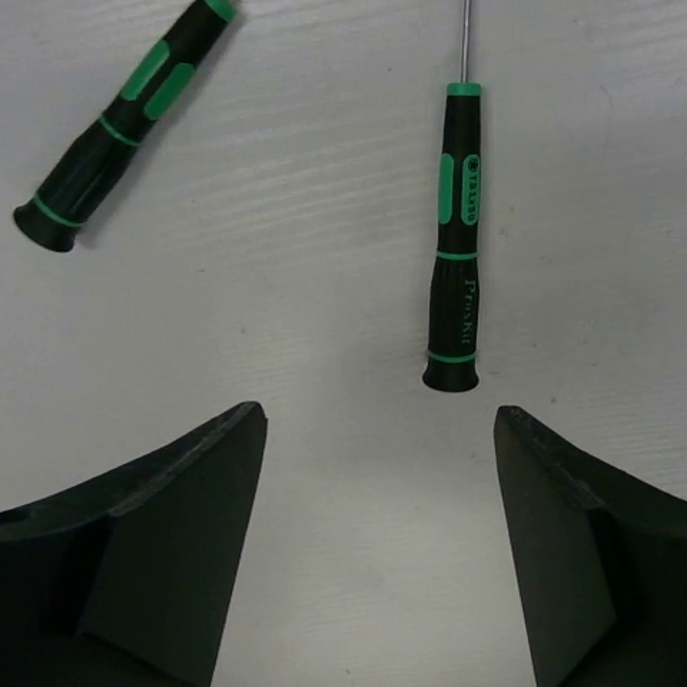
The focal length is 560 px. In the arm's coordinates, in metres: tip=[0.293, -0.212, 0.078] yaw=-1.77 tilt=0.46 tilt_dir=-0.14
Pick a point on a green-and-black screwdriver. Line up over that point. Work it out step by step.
Green-and-black screwdriver: pixel (458, 242)
Spot straight below the gripper: (389, 334)
Offset right in the image ≈ 0.022 m
Offset up in the image ≈ 0.036 m
Image right, in the arm's axes = (cos(yaw), sin(yaw)) = (cos(-1.77), sin(-1.77)) = (-0.198, -0.980)
Image up, in the arm's axes = (-sin(yaw), cos(yaw)) = (0.980, -0.198)
Move = offset right * image right + offset up * image up = 0.022 * (-0.198, -0.980) + 0.036 * (0.980, -0.198) = (0.031, -0.029) m
Goal = tip + move = (0.293, -0.212) + (0.031, -0.029) = (0.324, -0.241) m
Length of the move = sqrt(0.031^2 + (-0.029)^2) = 0.042 m
Lined up before moving (within 0.02 m)? 0.042 >= 0.02, so no
